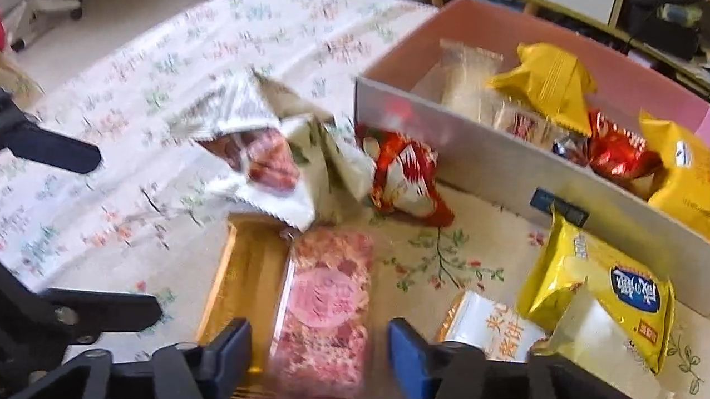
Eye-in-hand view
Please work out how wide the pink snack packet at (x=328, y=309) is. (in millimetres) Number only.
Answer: 30
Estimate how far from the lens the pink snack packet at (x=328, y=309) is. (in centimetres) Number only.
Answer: 15.3
